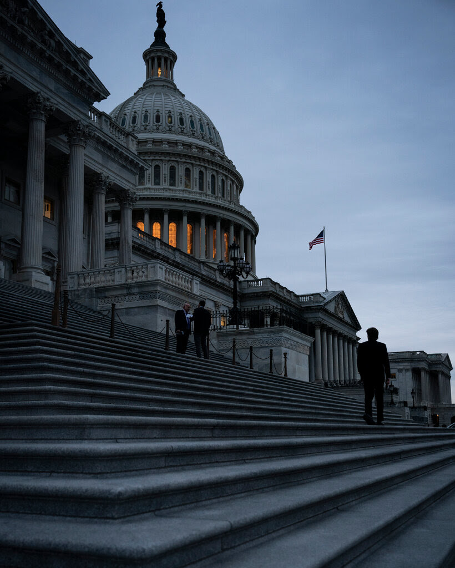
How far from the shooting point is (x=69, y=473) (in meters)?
4.71

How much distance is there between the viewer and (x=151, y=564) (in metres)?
3.39

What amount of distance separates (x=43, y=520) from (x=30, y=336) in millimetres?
7259

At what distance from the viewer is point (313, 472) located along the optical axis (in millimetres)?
6781

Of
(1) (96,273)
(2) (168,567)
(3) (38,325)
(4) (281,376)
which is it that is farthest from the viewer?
(1) (96,273)

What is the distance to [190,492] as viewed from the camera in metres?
4.68

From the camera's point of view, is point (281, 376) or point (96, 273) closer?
point (281, 376)

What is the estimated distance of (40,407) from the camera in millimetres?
6160

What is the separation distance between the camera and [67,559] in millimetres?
3504

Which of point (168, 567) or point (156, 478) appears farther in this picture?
point (156, 478)

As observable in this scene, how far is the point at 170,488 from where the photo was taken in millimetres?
4395

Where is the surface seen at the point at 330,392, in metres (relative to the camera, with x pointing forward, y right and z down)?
(23.41, 3.96, 4.17)

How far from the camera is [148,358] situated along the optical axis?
13.1m

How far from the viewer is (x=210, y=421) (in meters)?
7.00

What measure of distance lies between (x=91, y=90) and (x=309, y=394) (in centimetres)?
1988

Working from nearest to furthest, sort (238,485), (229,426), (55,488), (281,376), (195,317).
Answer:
(55,488) → (238,485) → (229,426) → (195,317) → (281,376)

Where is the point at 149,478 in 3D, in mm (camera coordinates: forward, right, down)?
(4625, -589, 1470)

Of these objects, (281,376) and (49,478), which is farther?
(281,376)

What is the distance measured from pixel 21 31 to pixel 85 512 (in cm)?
2595

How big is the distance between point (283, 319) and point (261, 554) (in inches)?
1148

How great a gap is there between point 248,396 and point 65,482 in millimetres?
9121

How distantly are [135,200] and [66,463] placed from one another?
3416 cm

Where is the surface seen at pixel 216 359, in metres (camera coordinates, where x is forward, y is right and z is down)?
(21.69, -0.38, 2.66)
